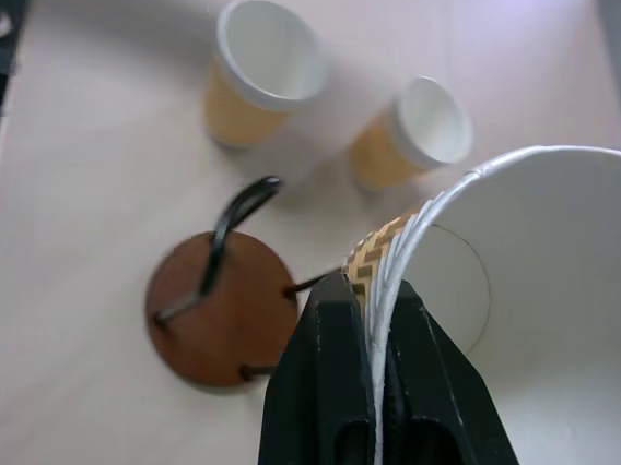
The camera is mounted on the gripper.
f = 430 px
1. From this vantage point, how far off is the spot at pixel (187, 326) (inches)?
10.7 in or so.
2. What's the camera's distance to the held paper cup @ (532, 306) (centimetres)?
The held paper cup @ (532, 306) sits about 13.8 cm away.
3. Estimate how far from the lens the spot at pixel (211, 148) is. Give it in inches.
About 12.9 in.
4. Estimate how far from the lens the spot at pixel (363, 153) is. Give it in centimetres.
Maybe 36.2 cm.
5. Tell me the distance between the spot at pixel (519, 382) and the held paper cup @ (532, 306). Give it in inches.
It's about 1.0 in.
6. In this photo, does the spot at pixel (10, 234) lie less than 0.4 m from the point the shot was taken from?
yes
